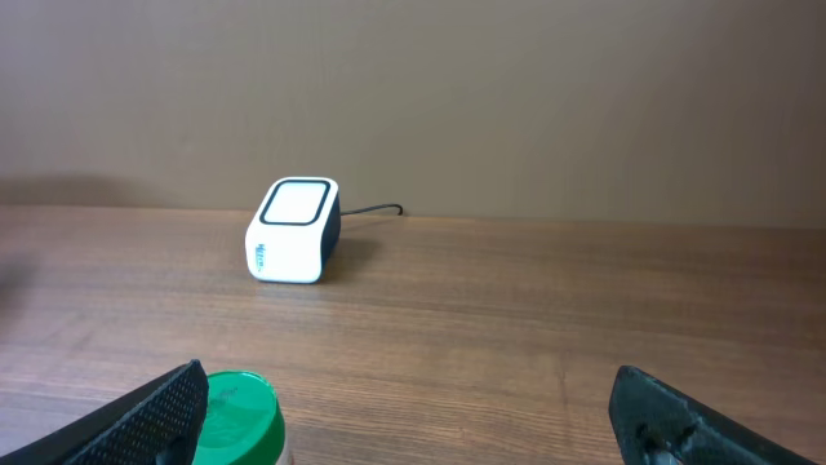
Exercise: find the lateral displacement from the fingertips to the green-lidded jar.
(a) right 8.2 cm (b) left 8.2 cm
Answer: b
How far should I advance the hand so its fingertips are level with the green-lidded jar?
(a) 7.0 cm (b) 1.7 cm (c) 3.4 cm (d) 0.8 cm
Answer: a
